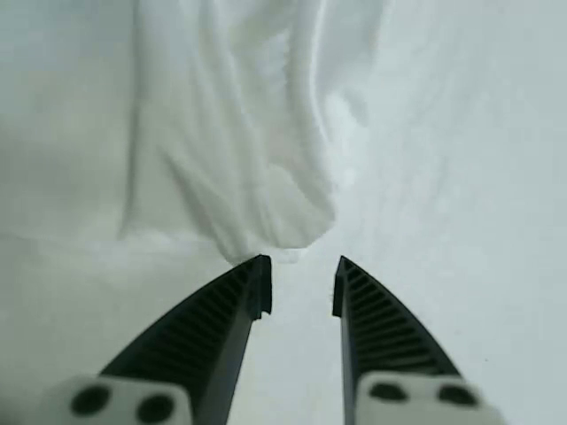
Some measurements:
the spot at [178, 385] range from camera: 7.9 cm.
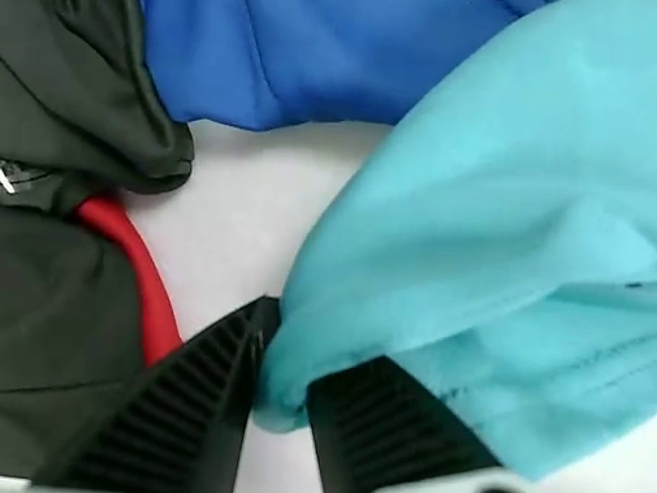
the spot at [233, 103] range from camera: 16.4 cm.
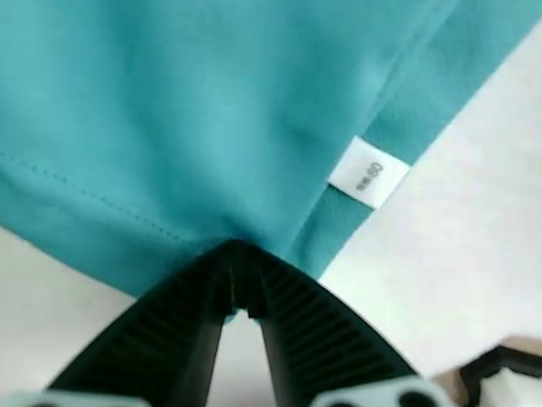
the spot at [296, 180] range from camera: 12.1 cm.
